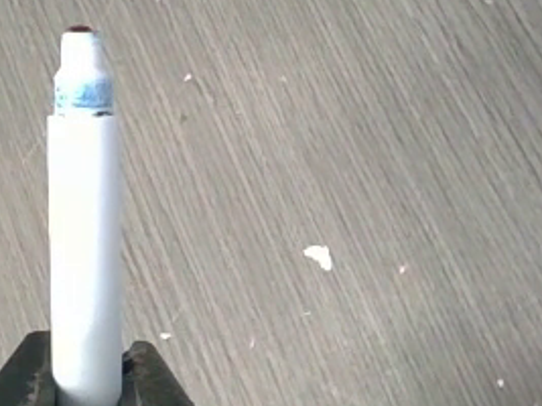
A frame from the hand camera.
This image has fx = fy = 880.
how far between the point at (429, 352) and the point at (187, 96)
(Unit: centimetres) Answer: 12.3 cm
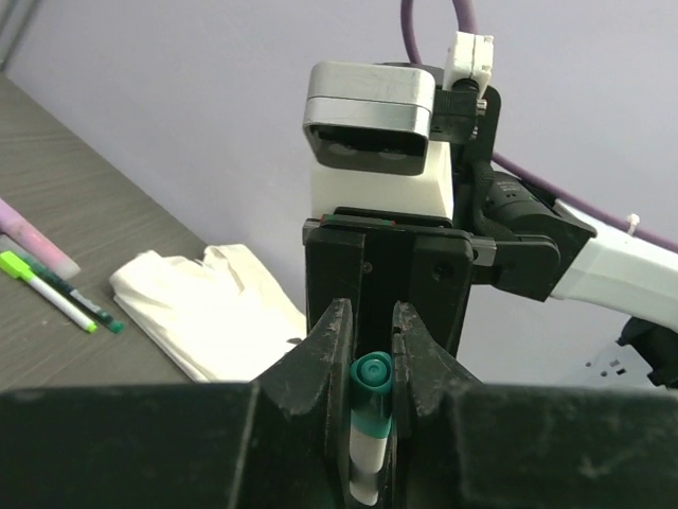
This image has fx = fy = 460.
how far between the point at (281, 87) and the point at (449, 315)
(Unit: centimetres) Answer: 56.4 cm
